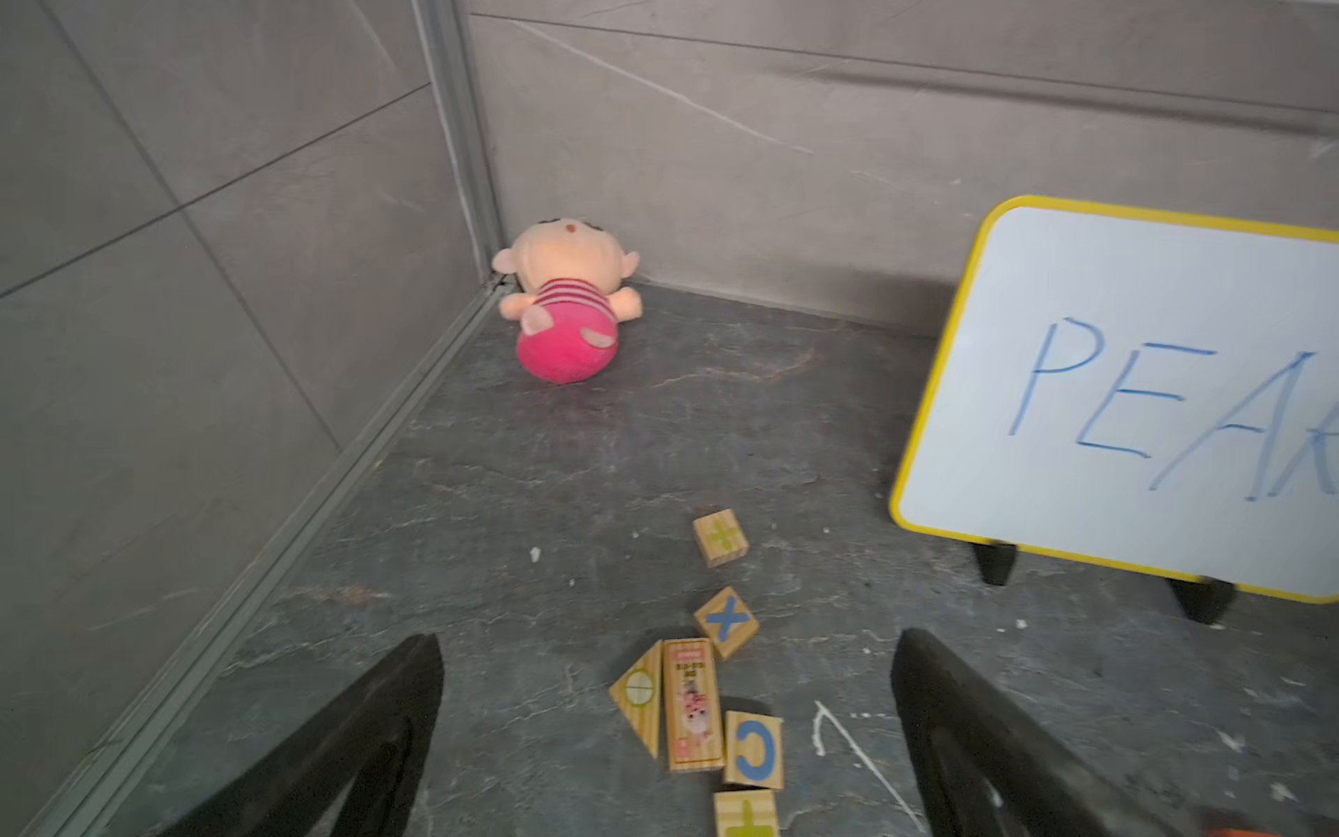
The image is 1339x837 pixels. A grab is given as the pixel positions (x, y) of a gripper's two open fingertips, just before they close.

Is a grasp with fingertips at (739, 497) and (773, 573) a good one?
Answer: No

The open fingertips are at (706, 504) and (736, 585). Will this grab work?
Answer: Yes

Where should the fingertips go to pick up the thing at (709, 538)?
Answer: [[684, 555], [749, 531]]

